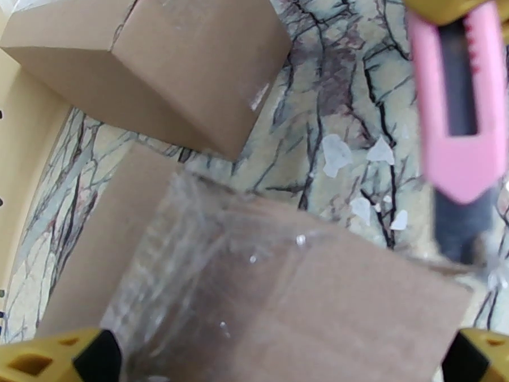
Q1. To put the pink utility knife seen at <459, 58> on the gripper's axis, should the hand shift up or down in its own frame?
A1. In the tool frame, the vertical direction toward the pink utility knife seen at <459, 58> is up.

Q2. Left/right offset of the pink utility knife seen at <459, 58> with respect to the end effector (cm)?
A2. Compared with the fingertips, the pink utility knife seen at <459, 58> sits off to the side by 5.6 cm to the right.

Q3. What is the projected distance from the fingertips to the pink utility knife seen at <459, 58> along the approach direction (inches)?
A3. The along-axis distance from the fingertips to the pink utility knife seen at <459, 58> works out to 1.3 in.

